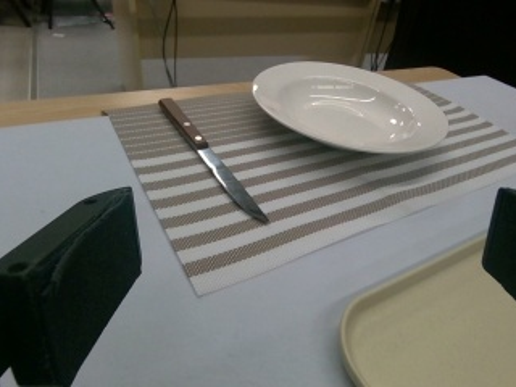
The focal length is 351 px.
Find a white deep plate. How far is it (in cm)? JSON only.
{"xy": [350, 105], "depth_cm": 42.9}
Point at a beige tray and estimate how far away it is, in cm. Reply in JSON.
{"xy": [450, 331], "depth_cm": 20.9}
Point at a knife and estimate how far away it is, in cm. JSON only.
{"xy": [210, 158], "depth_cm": 31.5}
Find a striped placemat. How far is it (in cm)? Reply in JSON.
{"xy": [319, 189], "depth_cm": 30.7}
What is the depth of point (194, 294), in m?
0.208
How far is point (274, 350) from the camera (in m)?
0.188
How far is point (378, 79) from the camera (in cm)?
45.2
